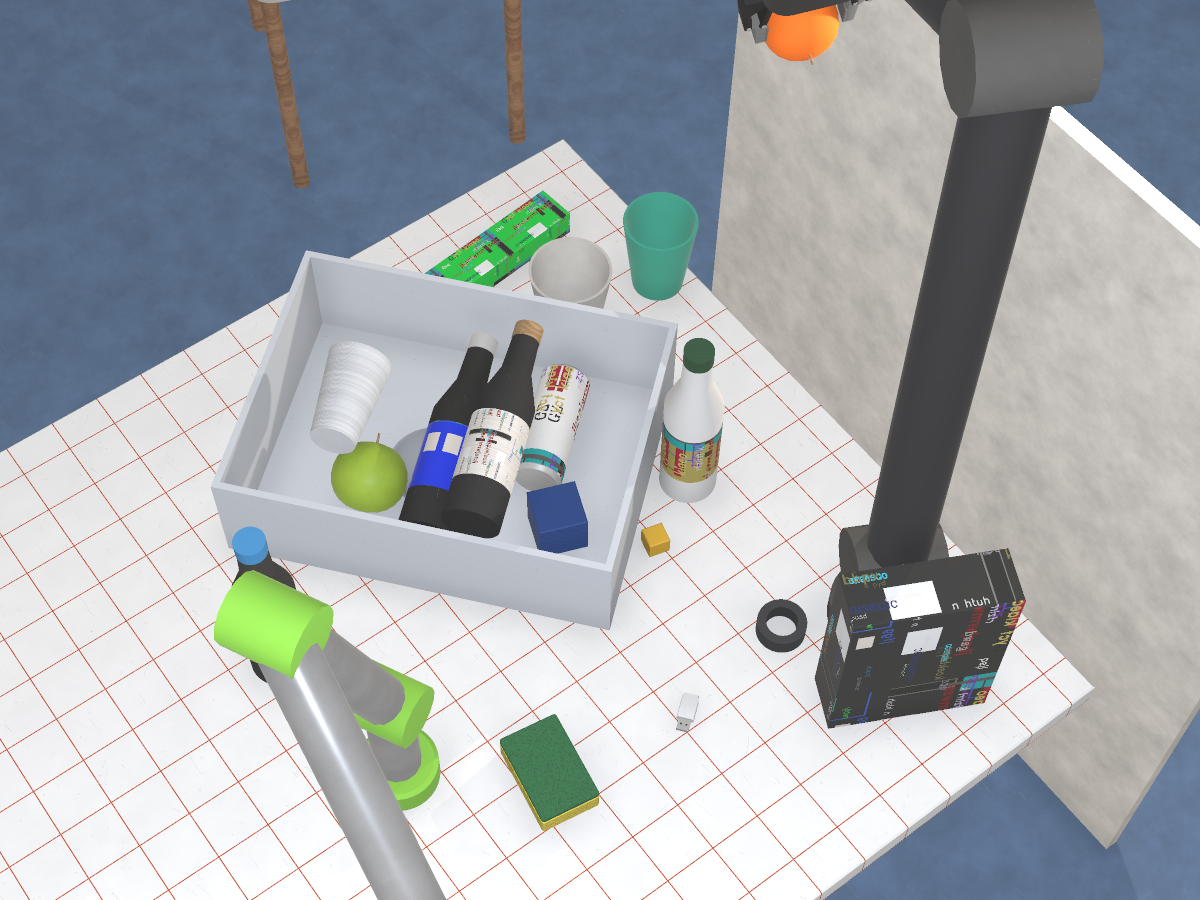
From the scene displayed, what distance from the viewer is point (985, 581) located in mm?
1758

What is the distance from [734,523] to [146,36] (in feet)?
6.422

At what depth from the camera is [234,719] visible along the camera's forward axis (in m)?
1.909

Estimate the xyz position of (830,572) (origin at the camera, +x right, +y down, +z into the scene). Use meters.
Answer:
(0.235, 0.125, 2.004)

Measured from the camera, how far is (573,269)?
2.145 metres

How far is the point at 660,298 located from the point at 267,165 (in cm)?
138.9

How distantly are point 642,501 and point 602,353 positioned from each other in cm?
16.9

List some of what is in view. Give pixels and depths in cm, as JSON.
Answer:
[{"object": "block", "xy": [655, 539], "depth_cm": 199.7}, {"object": "cup", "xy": [348, 395], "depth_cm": 195.0}]

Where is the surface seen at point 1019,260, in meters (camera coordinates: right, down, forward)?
(0.460, -0.208, 2.157)

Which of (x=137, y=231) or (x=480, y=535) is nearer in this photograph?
(x=480, y=535)

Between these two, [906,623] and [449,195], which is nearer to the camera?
[906,623]

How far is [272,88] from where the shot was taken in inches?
136.63

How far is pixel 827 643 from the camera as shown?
185.3cm

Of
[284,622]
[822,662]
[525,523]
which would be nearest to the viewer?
[284,622]

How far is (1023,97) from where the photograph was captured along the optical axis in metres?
1.315

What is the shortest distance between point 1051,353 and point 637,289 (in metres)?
0.469

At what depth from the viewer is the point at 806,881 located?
1.827m

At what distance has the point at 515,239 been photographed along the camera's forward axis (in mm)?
2187
